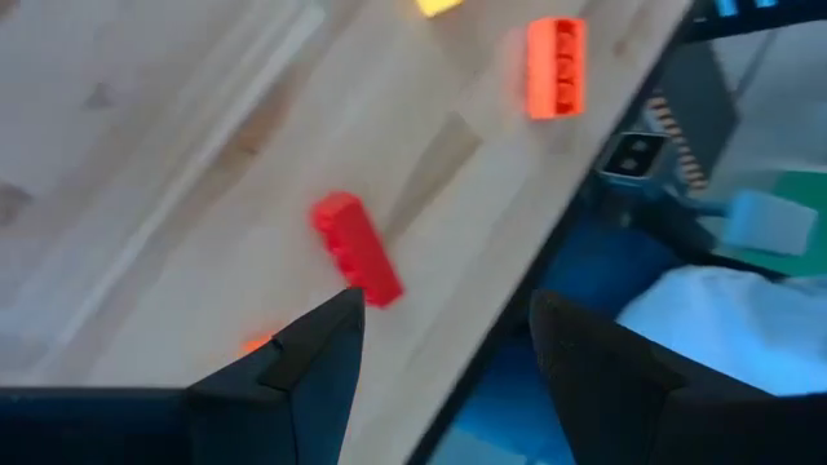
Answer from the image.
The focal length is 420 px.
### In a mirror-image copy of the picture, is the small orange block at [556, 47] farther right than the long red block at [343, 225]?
no

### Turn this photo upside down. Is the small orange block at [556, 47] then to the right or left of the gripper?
left

